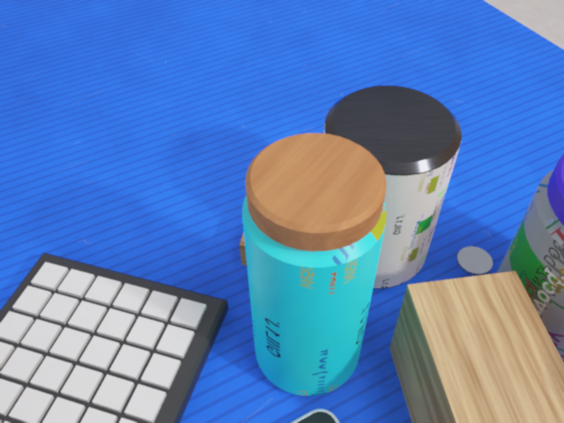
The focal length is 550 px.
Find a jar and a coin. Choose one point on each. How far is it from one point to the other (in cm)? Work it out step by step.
Jar: at (312, 256), depth ≈ 21.3 cm
Coin: at (474, 261), depth ≈ 36.7 cm
Gap across the image ≈ 11.8 cm
Depth gap = 36.7 - 21.3 = 15.4 cm
Distance = √(gap across the image² + depth gap²) = √(11.8² + 15.4²) = 19.4 cm
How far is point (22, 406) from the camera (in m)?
0.29
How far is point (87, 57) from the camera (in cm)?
54.0
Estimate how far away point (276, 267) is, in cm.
22.1
